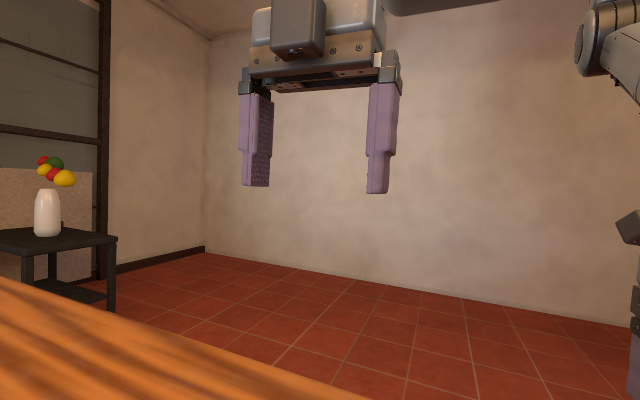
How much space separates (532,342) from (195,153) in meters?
4.067

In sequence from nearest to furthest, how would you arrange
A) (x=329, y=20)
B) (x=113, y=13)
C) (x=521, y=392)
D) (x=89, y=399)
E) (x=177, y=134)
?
(x=329, y=20), (x=89, y=399), (x=521, y=392), (x=113, y=13), (x=177, y=134)

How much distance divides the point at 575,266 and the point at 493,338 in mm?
1148

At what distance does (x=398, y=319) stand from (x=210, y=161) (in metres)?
3.156

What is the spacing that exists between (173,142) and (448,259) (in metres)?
3.447

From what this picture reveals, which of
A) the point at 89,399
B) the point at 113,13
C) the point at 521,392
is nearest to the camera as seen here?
the point at 89,399

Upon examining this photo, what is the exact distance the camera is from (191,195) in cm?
395.5

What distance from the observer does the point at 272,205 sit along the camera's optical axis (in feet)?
12.266

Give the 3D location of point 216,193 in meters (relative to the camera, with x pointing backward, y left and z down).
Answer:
(-4.079, 1.440, -0.090)

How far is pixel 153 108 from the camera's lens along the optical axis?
3.354 meters

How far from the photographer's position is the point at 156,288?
8.996ft

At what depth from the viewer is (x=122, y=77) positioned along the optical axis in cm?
301.3

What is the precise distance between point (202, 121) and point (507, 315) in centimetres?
414.6

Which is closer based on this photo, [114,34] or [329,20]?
[329,20]

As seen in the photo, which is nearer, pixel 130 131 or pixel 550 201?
pixel 550 201

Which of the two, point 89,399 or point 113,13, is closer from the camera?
point 89,399

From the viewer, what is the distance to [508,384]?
163.5cm

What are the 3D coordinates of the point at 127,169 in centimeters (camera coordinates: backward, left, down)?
(-312.8, 205.4, -32.5)

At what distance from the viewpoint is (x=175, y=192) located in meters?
3.714

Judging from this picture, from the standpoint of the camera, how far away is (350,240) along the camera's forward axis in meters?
3.356

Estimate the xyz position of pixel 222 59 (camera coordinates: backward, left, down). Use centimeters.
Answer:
(-397.4, 132.1, -190.4)

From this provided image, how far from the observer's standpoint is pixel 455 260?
294.2cm

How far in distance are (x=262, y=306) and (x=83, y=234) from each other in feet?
4.552
